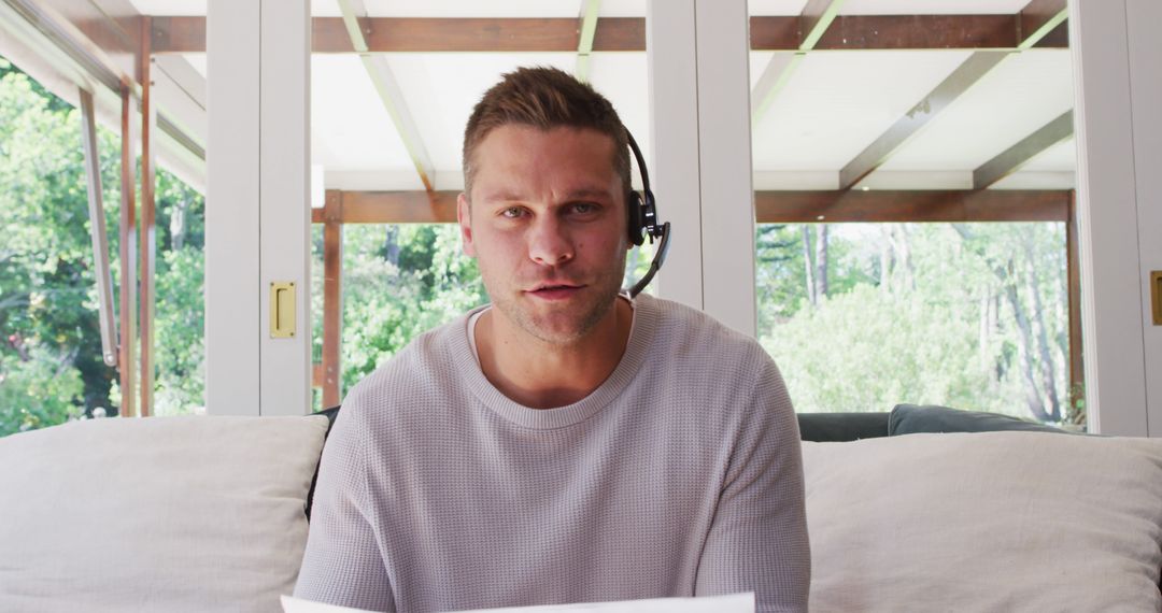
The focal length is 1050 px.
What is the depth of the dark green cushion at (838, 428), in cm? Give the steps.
Endpoints: (799, 427), (888, 426)
Physical span ≈ 19.2 cm
Span in pixels = sqrt((888 - 799)^2 + (427 - 426)^2) = 89 px
Distance from the camera = focal length * physical span / span in pixels = 1050 * 19.2 / 89 = 226.5 cm
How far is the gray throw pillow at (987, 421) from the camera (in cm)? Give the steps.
Endpoints: (887, 433), (1064, 430)
Physical span ≈ 35.7 cm
Span in pixels = sqrt((1064 - 887)^2 + (433 - 430)^2) = 177 px
Distance from the camera = focal length * physical span / span in pixels = 1050 * 35.7 / 177 = 211.8 cm
